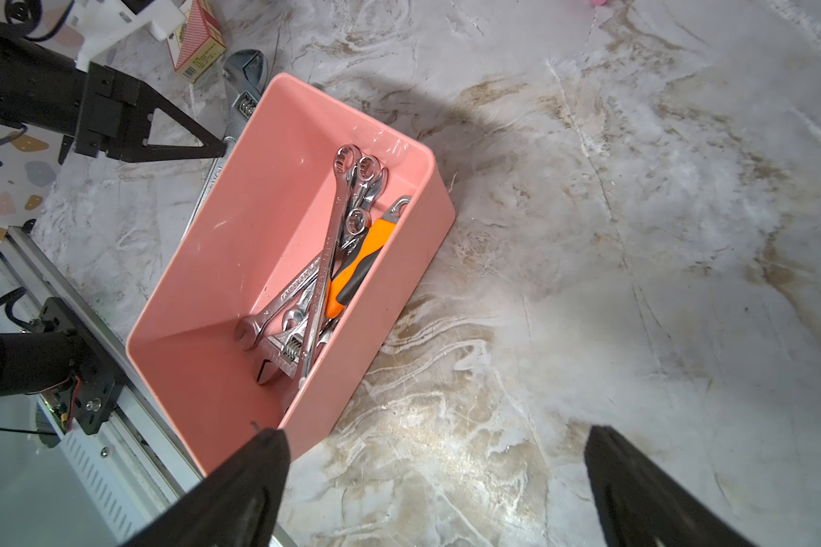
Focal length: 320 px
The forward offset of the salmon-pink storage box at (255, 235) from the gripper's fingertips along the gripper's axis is 19.7 cm.
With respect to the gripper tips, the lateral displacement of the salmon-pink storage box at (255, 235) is 16.4 cm left.
